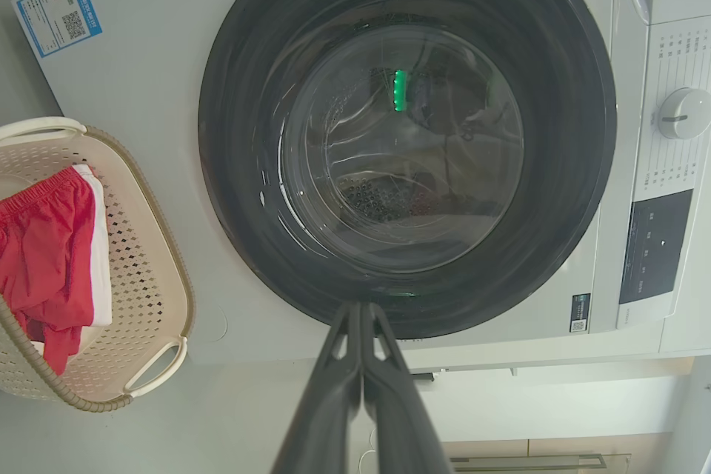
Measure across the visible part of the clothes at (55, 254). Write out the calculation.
Real span: about 16.4 cm
Endpoints: (26, 188), (87, 327)
Span in the image = sqrt((87 - 26)^2 + (327 - 188)^2) = 152 px
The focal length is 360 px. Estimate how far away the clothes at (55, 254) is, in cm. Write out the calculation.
Distance from the camera = focal length * real span / span in the image = 360 * 16.4 / 152 = 38.8 cm
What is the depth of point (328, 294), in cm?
46.3
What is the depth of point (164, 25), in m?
0.401
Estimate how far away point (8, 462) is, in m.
0.375
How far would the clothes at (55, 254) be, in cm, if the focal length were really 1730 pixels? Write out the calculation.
Distance from the camera = focal length * real span / span in the image = 1730 * 16.4 / 152 = 186.7 cm
